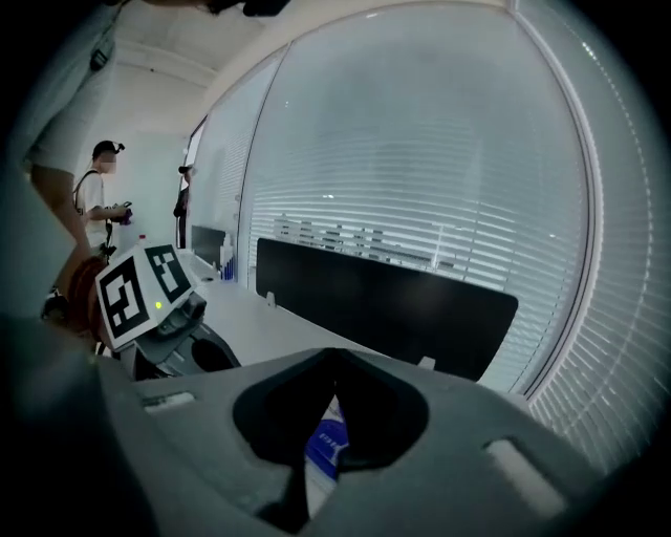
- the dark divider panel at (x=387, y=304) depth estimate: 38.2 cm
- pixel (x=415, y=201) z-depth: 33.9 cm
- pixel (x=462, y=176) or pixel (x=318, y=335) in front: Pixel (x=462, y=176)
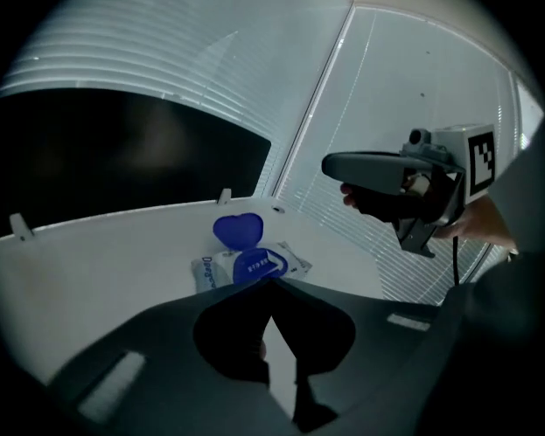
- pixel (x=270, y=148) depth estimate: 50.0 cm
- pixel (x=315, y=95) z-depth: 47.6 cm
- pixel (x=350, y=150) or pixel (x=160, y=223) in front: Pixel (x=160, y=223)
